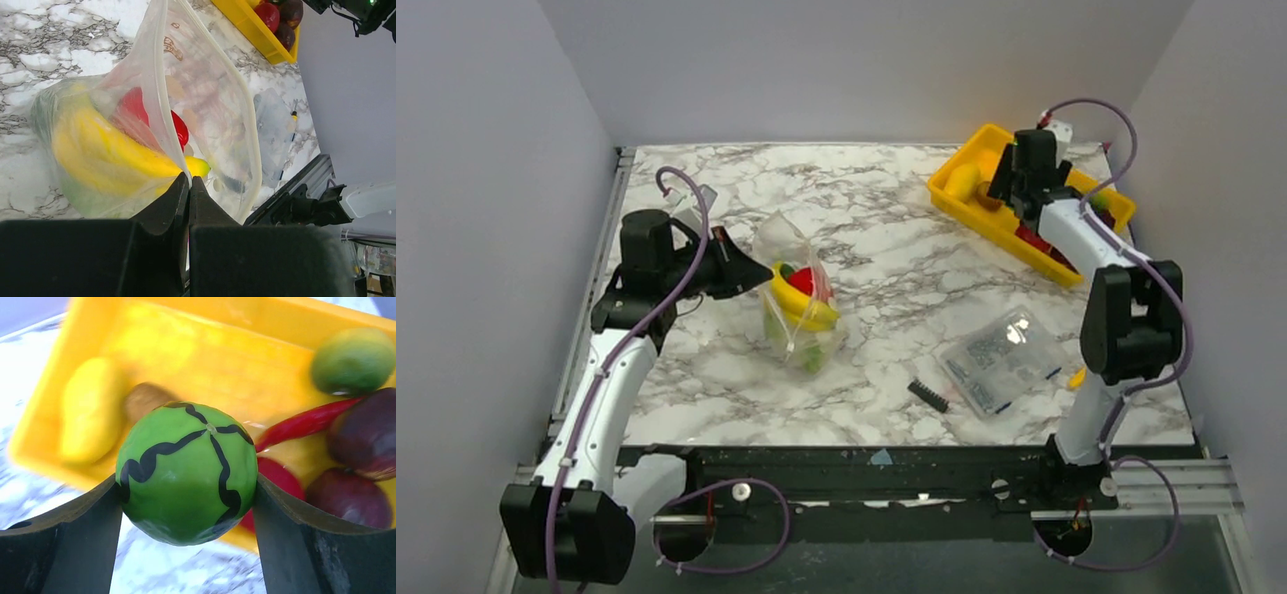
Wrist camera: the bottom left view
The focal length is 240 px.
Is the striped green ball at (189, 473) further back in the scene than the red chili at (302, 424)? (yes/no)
No
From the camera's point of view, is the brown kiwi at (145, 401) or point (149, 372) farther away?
point (149, 372)
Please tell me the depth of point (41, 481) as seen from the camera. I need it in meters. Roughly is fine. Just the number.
0.29
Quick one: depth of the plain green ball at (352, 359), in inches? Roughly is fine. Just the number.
9
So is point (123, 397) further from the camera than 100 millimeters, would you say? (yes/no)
Yes
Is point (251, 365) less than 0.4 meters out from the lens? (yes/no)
Yes
